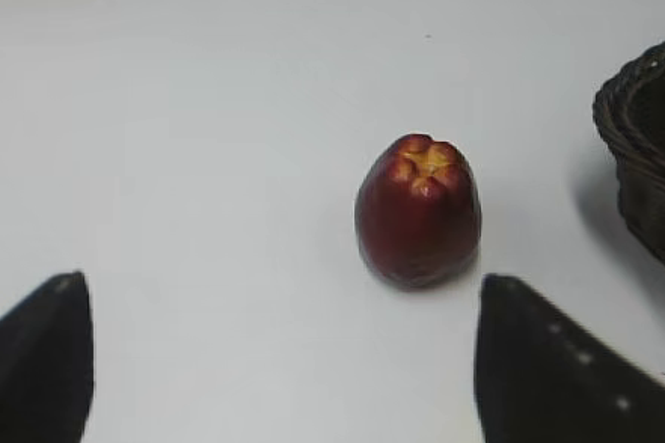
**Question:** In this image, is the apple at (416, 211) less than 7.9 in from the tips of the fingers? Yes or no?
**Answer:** no

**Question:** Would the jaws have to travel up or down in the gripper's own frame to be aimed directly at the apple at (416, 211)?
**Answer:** down

